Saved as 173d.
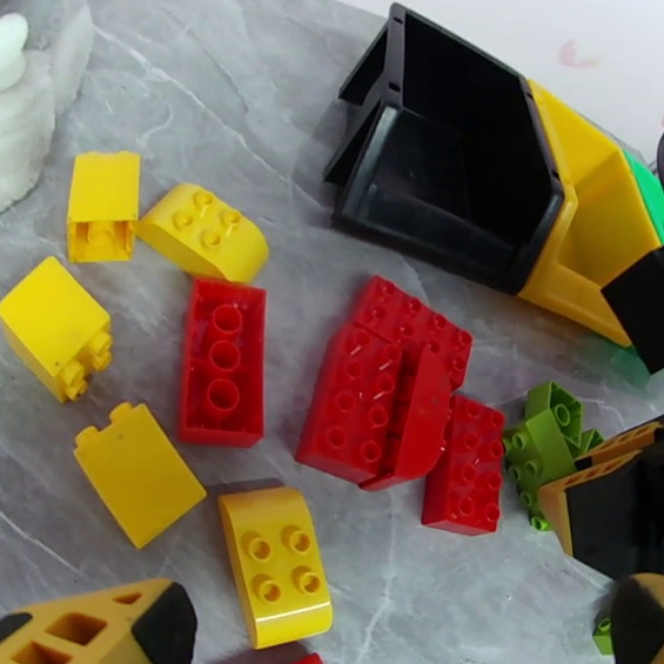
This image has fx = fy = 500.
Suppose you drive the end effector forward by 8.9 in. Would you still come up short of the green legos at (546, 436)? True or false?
false
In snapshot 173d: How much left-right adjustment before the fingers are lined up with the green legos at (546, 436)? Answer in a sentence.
That's 2.8 in to the right.
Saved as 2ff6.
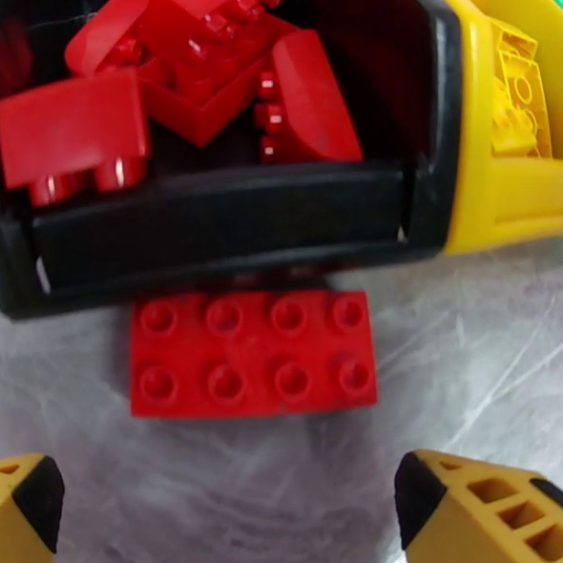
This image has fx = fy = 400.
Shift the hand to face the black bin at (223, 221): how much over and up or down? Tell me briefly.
About 0.1 in to the left and 2.2 in up.
